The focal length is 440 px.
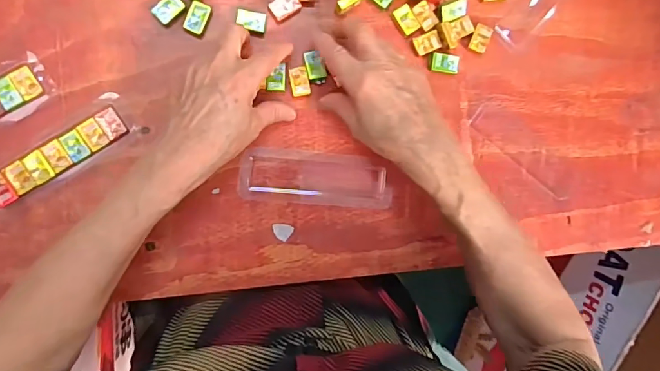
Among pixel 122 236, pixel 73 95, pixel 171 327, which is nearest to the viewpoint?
pixel 122 236

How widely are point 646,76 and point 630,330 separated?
54.8cm

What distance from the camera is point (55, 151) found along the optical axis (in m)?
0.357

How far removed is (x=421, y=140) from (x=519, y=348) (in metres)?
0.193

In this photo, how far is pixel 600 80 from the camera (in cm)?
44.6

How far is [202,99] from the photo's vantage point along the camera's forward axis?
32.3 cm

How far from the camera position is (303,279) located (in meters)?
0.406

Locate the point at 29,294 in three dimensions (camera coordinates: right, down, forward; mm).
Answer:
(-205, 74, 293)

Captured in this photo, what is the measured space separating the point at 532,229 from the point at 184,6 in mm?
390

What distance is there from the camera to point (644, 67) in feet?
1.472

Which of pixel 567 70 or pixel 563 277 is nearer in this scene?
pixel 567 70

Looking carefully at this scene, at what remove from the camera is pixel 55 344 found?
29.8 cm

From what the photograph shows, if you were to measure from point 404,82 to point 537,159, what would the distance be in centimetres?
18.3

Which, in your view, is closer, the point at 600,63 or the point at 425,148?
the point at 425,148

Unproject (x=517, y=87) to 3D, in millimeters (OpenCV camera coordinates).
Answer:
(183, -96, 430)

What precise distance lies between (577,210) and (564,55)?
0.154m

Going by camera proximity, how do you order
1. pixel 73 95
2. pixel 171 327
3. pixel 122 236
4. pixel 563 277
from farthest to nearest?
pixel 563 277 → pixel 171 327 → pixel 73 95 → pixel 122 236

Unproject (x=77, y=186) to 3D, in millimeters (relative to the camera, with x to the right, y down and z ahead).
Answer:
(-215, 1, 366)

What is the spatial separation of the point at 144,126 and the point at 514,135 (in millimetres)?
347

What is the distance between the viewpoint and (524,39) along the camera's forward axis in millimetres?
423

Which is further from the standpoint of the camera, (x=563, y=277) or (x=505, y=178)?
(x=563, y=277)

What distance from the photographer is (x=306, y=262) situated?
404 millimetres

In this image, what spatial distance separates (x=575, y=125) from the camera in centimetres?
44.1
